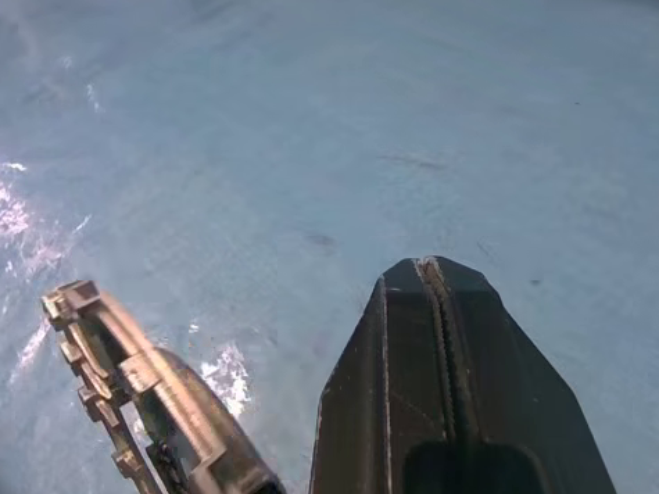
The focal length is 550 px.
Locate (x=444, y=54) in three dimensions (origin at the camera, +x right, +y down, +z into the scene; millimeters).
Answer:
(72, -119, 331)

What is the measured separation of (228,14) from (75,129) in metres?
0.16

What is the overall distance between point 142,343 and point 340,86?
249mm

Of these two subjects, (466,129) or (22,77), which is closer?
(466,129)

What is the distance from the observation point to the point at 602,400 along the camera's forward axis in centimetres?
17.7

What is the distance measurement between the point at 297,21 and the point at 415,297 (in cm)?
36.5

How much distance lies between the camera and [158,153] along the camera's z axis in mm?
318

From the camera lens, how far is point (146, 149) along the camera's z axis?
32.3cm

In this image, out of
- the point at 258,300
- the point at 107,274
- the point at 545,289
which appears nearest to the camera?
the point at 545,289

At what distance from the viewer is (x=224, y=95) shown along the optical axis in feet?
1.14

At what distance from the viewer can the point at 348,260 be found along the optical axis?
9.34 inches

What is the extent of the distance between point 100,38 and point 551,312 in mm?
413

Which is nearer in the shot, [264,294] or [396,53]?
[264,294]

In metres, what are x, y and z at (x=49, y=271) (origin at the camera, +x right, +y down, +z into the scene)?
(-0.134, 0.012, 0.269)

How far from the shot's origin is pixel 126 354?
11.2 cm

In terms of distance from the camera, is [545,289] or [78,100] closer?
[545,289]

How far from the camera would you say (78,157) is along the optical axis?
0.33 meters

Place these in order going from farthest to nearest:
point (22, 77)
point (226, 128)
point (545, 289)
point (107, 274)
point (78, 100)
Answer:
point (22, 77) → point (78, 100) → point (226, 128) → point (107, 274) → point (545, 289)

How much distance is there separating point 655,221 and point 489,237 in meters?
0.07

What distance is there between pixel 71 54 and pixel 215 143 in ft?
0.68

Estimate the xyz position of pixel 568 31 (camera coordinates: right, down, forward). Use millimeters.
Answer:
(149, -134, 324)

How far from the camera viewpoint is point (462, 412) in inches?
2.50

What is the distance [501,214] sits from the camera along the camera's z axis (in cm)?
23.7
